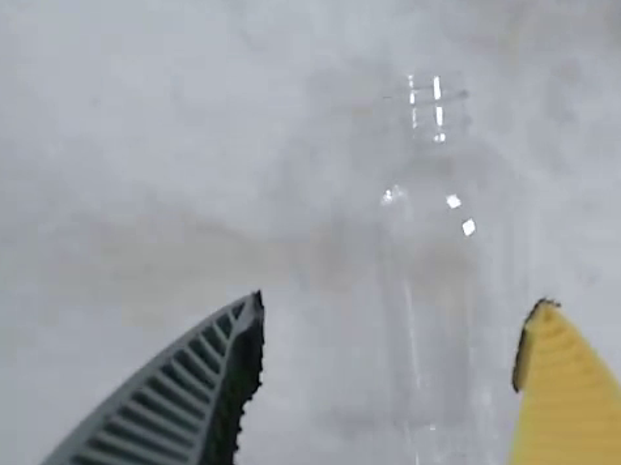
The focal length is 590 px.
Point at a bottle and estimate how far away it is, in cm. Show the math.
Position in the image: (454, 234)
Opposite edges: (385, 305), (526, 301)
Span in pixels = √((526 − 385)² + (305 − 301)²) = 141 px
Actual span ≈ 4.0 cm
Depth = focal length × actual span ÷ span in pixels = 590 × 4.0 ÷ 141 = 16.7 cm
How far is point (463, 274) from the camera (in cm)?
16.7
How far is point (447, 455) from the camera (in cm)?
18.3
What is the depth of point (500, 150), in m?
0.157
